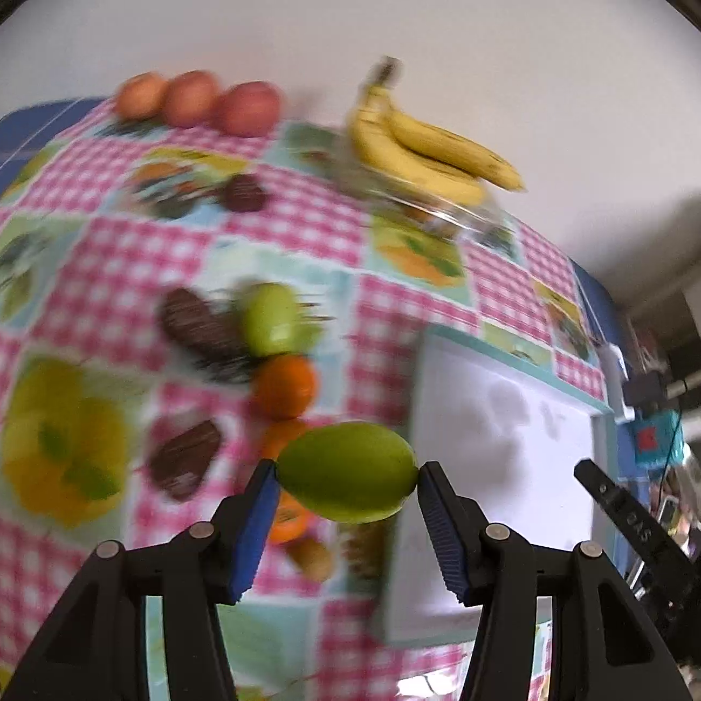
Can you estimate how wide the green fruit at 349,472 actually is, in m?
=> Probably around 0.048 meters.
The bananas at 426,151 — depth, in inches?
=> 10.7 inches or so.
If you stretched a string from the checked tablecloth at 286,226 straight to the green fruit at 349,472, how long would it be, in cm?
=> Around 22.3 centimeters.
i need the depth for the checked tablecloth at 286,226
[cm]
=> The checked tablecloth at 286,226 sits about 25.3 centimeters away.
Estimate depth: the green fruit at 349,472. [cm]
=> The green fruit at 349,472 sits about 10.3 centimeters away.
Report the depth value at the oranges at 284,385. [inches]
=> Close to 7.2 inches.
